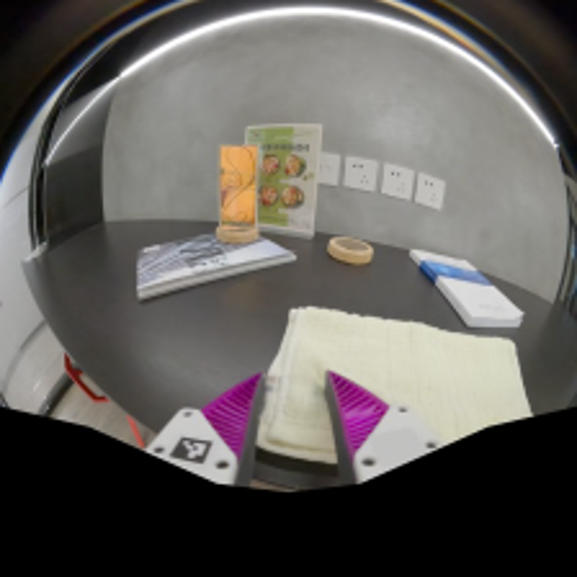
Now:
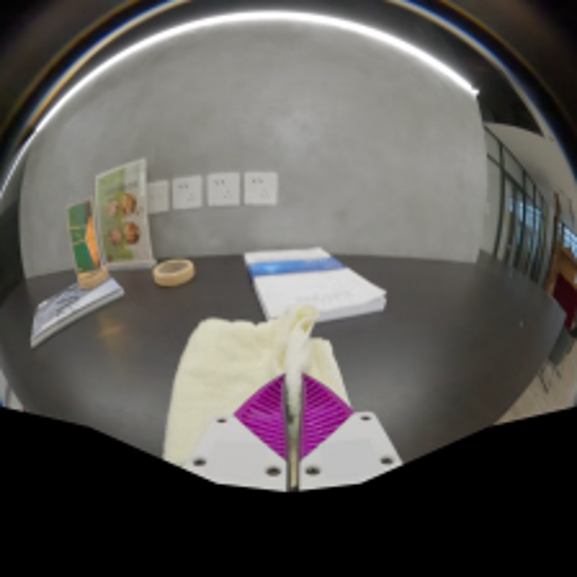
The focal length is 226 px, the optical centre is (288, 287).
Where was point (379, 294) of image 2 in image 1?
[519, 315]
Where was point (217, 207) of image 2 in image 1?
[389, 196]
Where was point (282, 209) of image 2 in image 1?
[442, 216]
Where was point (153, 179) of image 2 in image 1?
[324, 148]
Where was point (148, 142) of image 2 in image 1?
[316, 110]
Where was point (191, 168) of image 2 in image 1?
[368, 151]
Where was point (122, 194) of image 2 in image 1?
[286, 154]
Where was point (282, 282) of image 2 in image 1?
[459, 286]
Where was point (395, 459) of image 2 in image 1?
on the gripper
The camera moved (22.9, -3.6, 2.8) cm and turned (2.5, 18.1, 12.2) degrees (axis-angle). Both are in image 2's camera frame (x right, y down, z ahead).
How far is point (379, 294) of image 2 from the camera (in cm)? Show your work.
Match in image 1: (519, 315)
Lens distortion: too large to triangulate
Depth by eye ≈ 38.4 cm
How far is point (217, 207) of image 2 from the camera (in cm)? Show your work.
Match in image 1: (389, 196)
Lens distortion: too large to triangulate
Depth by eye ≈ 56.1 cm
